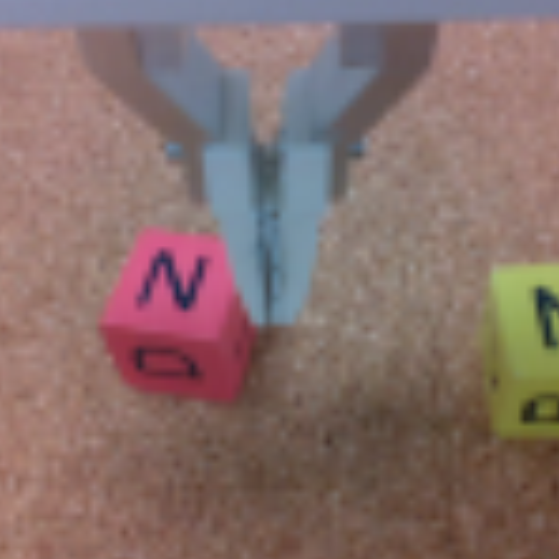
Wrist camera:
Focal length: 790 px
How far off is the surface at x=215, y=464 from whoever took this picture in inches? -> about 8.9 inches
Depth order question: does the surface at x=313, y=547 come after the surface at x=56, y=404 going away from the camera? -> no
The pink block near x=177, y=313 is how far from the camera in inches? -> about 8.4 inches
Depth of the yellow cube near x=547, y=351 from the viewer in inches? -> about 7.8 inches
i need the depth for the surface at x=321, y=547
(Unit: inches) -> about 8.2 inches
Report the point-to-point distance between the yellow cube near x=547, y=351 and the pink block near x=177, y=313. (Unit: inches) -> about 3.8 inches
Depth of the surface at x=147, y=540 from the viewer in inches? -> about 8.5 inches
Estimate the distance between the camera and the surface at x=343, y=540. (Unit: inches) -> about 8.3 inches
